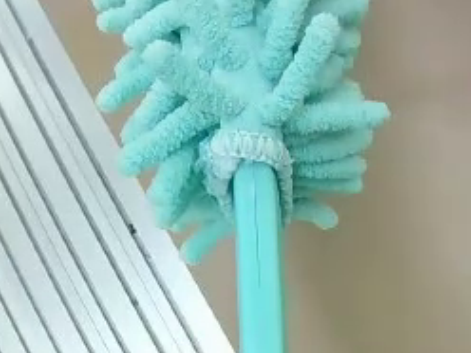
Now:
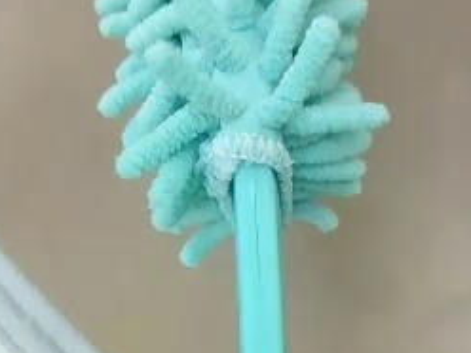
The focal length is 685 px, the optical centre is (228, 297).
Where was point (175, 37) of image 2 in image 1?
moved
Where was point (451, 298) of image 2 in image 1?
[421, 77]
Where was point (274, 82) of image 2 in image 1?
moved
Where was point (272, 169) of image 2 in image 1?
moved
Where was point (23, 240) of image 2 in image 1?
out of view
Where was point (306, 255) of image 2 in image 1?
out of view
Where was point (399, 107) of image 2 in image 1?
out of view
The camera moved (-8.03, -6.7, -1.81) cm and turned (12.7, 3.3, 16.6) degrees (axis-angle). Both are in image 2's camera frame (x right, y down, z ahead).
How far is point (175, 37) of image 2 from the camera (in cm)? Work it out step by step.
Same point in image 1: it moved, so can't triangulate
Depth by eye ≈ 14.8 cm
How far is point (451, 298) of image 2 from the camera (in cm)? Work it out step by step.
Same point in image 1: (421, 77)
Lens distortion: too large to triangulate
Depth by eye ≈ 42.1 cm
